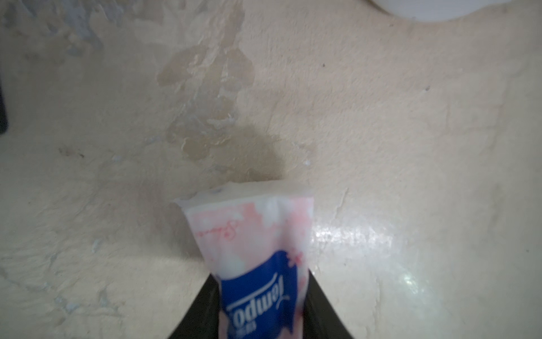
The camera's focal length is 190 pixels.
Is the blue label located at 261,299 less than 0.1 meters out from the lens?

Yes

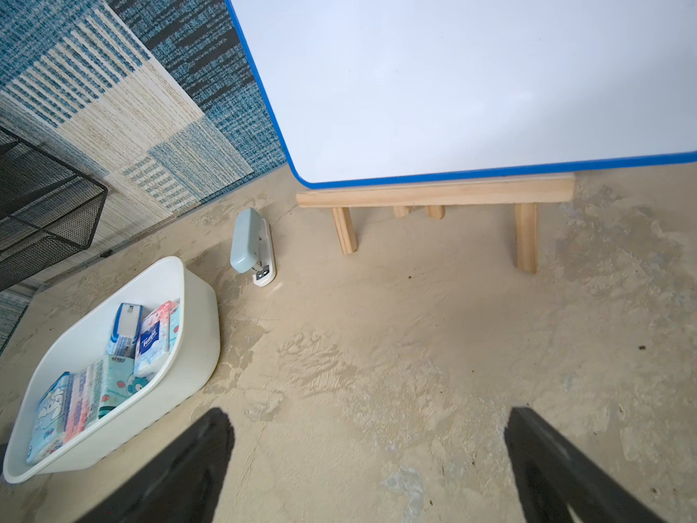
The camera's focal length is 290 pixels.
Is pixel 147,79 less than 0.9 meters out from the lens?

Yes

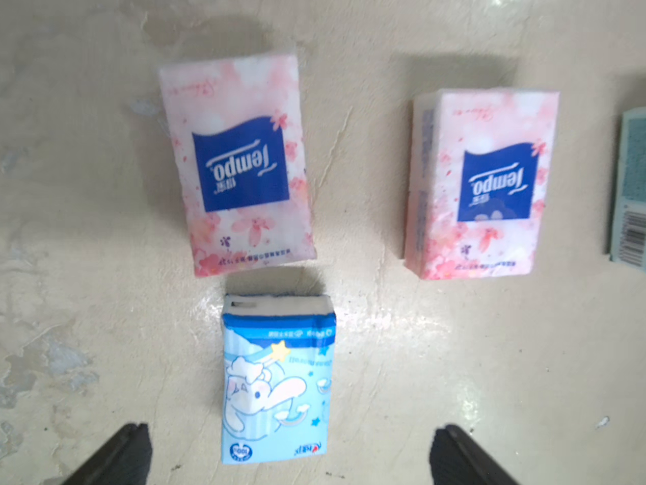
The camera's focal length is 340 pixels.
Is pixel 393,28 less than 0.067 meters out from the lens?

No

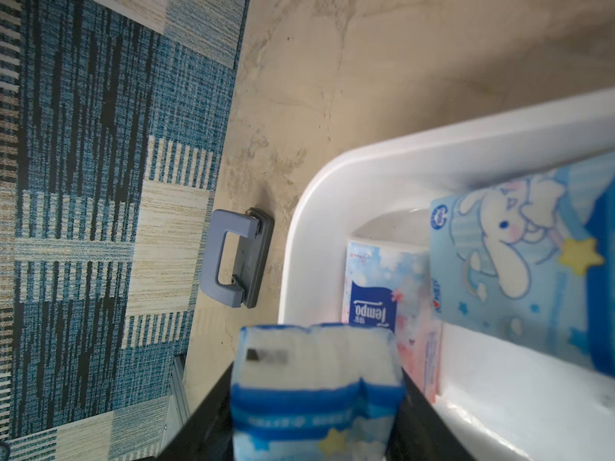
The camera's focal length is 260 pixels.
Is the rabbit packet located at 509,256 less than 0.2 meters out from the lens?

Yes

